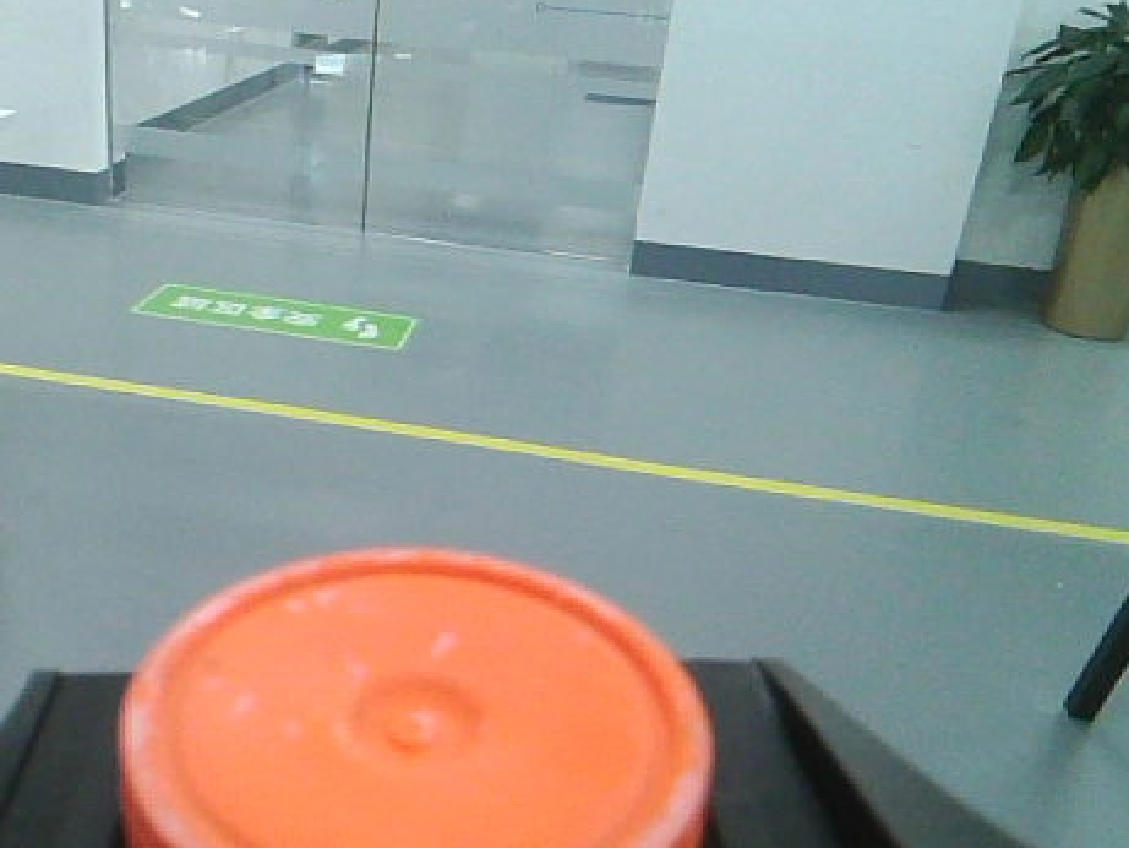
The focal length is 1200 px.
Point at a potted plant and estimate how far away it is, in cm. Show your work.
Position in the image: (1095, 94)
Endpoints: (1093, 11), (1093, 336)
Apparent span = 336 - 11 = 325 px
True span: about 95.1 cm
Distance = focal length * true span / apparent span = 1200 * 95.1 / 325 = 351.1 cm
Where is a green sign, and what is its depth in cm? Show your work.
Position in the image: (248, 310)
Endpoints: (147, 296), (409, 334)
Apparent span = sqrt((409 - 147)^2 + (334 - 296)^2) = 265 px
True span: about 75.2 cm
Distance = focal length * true span / apparent span = 1200 * 75.2 / 265 = 340.5 cm
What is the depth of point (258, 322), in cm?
327.4
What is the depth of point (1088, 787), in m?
1.705
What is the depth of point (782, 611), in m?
2.084
